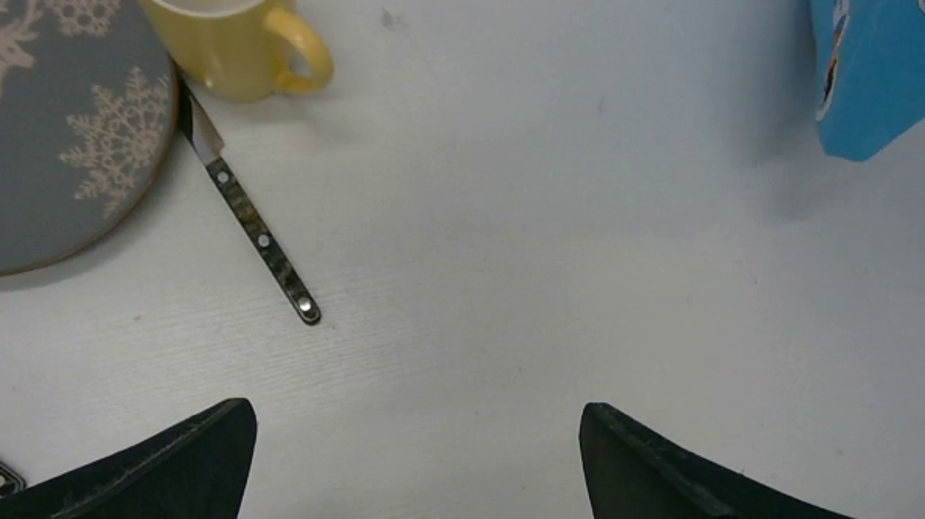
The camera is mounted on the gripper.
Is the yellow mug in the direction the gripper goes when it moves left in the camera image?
yes
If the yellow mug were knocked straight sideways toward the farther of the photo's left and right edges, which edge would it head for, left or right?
right
